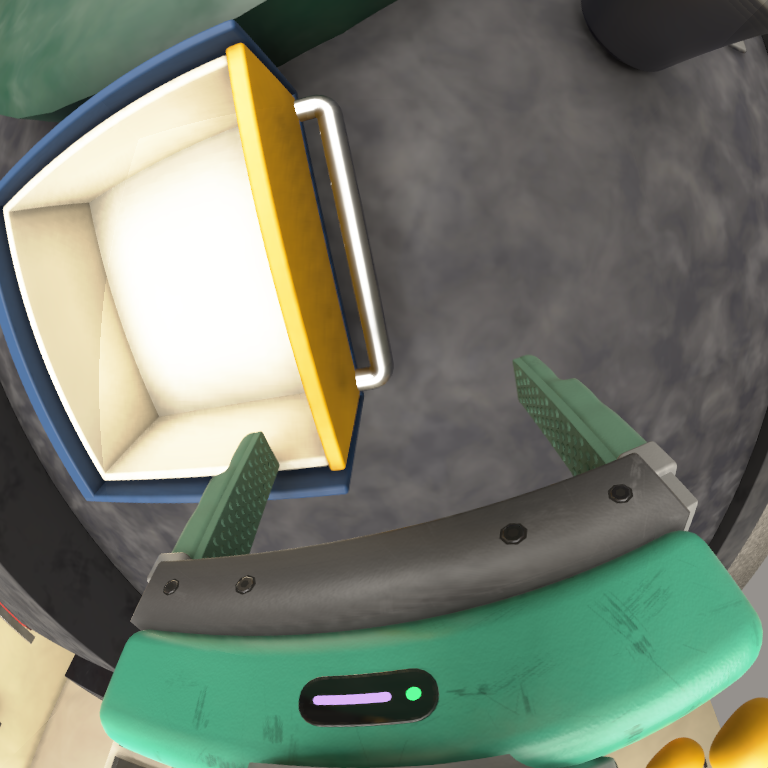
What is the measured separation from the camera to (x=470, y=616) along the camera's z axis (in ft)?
0.141

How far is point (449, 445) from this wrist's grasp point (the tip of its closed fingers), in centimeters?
13.0

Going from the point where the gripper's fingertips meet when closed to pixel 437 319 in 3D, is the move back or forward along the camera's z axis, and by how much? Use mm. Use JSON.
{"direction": "forward", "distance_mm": 76}

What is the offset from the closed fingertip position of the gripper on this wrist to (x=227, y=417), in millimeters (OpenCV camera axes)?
(-108, 9, 77)

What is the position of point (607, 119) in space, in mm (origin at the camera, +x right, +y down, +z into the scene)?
(147, -174, 161)

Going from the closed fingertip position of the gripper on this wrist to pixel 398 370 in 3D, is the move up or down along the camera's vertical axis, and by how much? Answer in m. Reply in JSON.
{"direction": "up", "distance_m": 0.023}

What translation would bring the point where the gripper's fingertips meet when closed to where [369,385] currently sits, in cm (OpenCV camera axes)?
(-0.9, -1.3, 3.3)

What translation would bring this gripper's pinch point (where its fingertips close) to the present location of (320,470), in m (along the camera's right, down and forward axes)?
(-0.034, 0.029, 0.022)

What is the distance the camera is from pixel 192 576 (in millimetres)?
63

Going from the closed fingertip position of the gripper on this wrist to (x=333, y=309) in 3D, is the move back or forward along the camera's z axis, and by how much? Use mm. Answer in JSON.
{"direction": "forward", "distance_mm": 46}

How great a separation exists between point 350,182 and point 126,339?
0.207m

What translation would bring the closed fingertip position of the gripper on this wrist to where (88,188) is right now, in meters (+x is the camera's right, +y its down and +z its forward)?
(-0.194, -0.141, 0.003)

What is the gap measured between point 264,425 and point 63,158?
19.3 centimetres

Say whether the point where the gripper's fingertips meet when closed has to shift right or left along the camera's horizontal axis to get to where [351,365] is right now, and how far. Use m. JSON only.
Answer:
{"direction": "left", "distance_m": 0.022}

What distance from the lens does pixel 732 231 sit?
17.9cm

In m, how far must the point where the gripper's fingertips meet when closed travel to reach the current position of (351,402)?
0.060

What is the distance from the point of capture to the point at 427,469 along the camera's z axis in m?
0.279

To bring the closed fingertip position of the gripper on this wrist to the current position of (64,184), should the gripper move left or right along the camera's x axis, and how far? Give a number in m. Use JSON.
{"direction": "left", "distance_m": 0.188}

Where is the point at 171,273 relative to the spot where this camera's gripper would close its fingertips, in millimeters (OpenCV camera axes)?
(-144, -88, 54)

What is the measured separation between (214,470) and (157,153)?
0.193m
